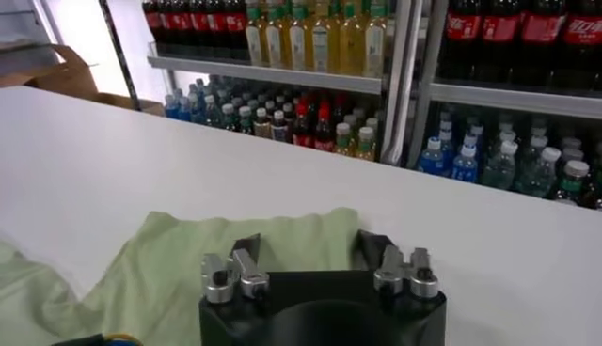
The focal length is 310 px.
The camera sees the point at (22,28) at a depth of 2.30 m.
Along the camera's viewing axis, the point at (130,23) is 1.95 m out.
The camera sees the point at (89,18) at a depth of 2.13 m.
The camera is separated from the point at (68,17) by 2.23 m.
The point at (54,29) appears at a camera distance of 2.33 m.
The estimated depth of the point at (53,27) from the camera is 2.32 m.
The photo places the point at (97,22) at a depth of 2.13 m.
